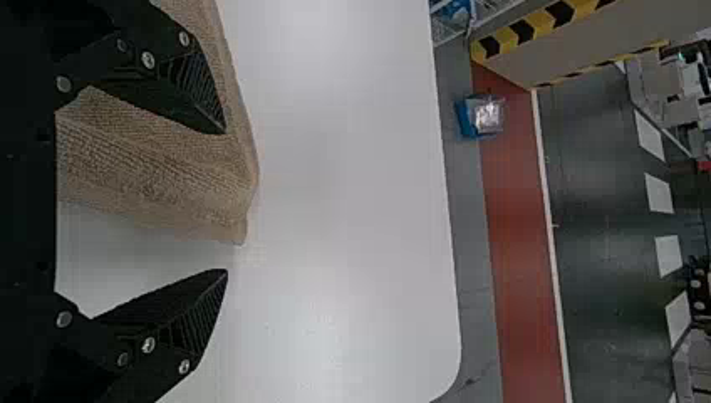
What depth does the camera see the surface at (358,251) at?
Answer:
11.8 in.
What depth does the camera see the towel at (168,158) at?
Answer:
7.7 in.
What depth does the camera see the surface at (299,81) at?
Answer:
11.1 in.
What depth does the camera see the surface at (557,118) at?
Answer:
119.0 in.
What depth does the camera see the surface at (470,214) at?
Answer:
75.3 in.
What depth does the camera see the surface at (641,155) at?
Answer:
200.8 in.
